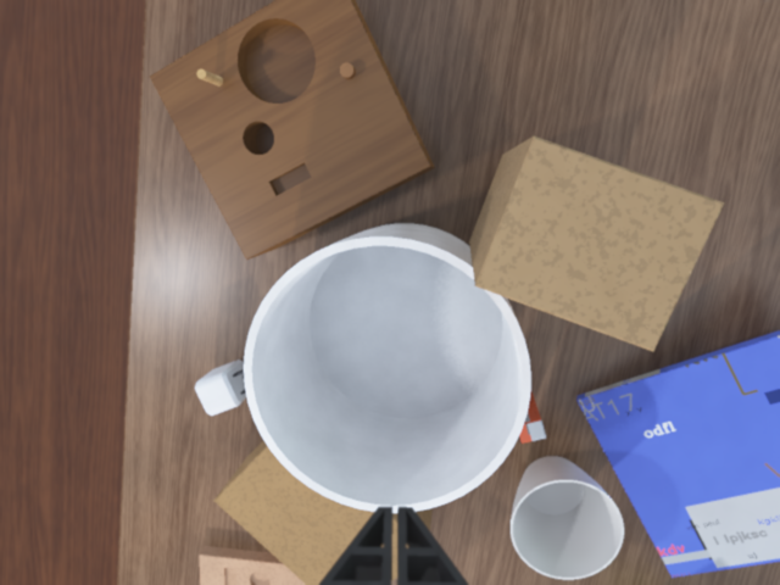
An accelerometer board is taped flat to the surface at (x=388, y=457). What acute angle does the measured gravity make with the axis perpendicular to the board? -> 89 degrees.
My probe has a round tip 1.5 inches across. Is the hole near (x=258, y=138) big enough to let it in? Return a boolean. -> False
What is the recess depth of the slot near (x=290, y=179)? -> 0.2 inches.
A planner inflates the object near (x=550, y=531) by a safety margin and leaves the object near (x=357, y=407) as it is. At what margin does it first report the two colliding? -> 1.8 inches.
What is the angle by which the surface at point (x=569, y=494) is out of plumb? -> 90 degrees.
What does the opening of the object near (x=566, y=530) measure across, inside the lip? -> 2.5 inches.
